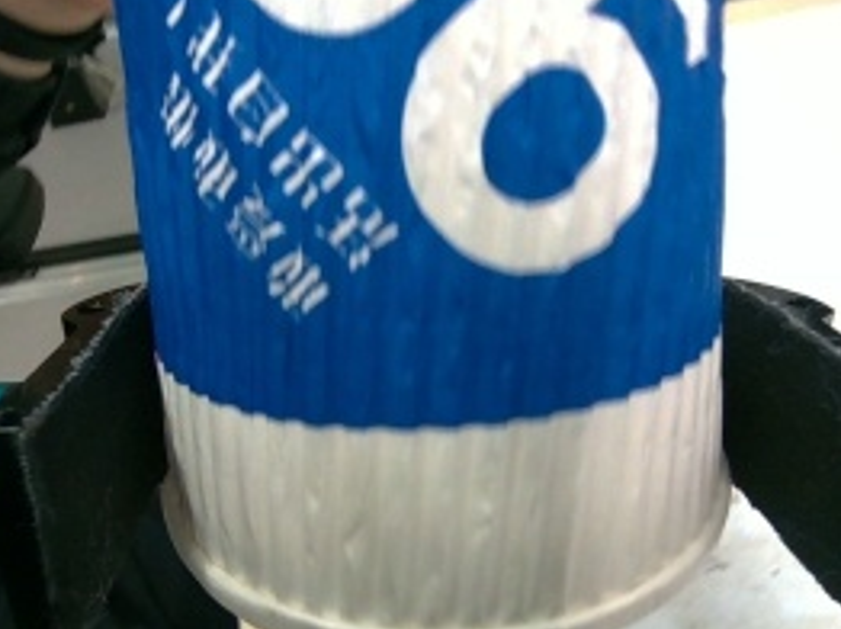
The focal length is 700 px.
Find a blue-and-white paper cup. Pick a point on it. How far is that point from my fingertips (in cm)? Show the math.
Where the fingertips would meet: at (436, 399), depth ≈ 11.2 cm
Blue-and-white paper cup: at (425, 296), depth ≈ 6.7 cm
Ahead = object depth − fingertip depth = 6.7 − 11.2 = -4.5 cm
Right of the fingertips ≈ -0.5 cm
Down from the fingertips ≈ -1.2 cm
Total distance = √(ahead² + right² + down²) = √((-4.5)² + (-0.5)² + (-1.2)²) = 4.7 cm
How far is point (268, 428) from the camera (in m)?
0.076
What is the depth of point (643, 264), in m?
0.070
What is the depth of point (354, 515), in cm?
7.6
